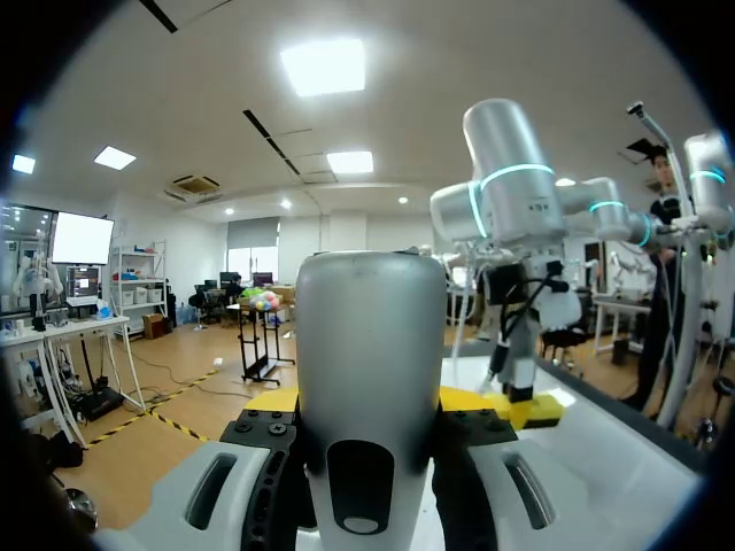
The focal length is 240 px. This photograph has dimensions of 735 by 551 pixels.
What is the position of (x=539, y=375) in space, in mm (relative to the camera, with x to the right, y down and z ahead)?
(415, 231, 474)

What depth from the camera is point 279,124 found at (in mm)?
2038

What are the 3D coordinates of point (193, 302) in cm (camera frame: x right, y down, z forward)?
(-350.1, 36.3, 379.4)

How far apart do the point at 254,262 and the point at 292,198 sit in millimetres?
1747

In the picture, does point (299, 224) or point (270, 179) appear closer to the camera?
point (270, 179)

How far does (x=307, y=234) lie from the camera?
493.7 centimetres

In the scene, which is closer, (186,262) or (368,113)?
(368,113)

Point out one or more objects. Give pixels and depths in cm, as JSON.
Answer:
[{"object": "probe", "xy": [371, 379], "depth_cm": 6.9}]

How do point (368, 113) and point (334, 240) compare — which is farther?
point (334, 240)

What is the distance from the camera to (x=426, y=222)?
4885 millimetres

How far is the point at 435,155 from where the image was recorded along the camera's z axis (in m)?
2.908

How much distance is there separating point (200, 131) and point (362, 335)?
3011mm

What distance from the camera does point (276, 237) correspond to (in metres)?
4.934

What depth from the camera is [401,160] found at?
3.109 metres

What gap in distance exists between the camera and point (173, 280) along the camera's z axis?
3801mm

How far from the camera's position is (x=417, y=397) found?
0.073m

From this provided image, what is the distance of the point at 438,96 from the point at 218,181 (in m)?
3.485

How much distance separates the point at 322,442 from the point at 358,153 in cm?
331.8
